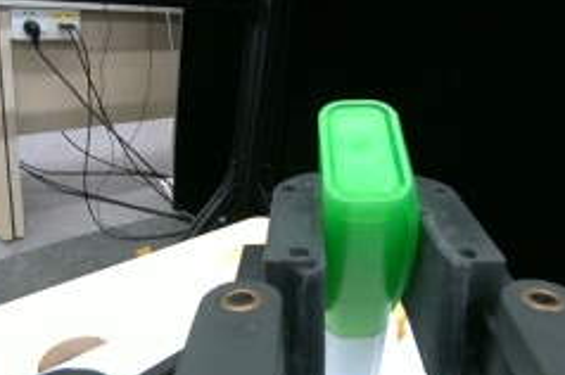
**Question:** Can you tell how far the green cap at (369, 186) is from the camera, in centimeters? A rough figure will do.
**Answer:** Estimated at 9 cm.

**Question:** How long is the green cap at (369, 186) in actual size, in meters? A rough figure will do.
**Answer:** around 0.05 m

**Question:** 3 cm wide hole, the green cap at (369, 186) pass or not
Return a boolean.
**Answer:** True

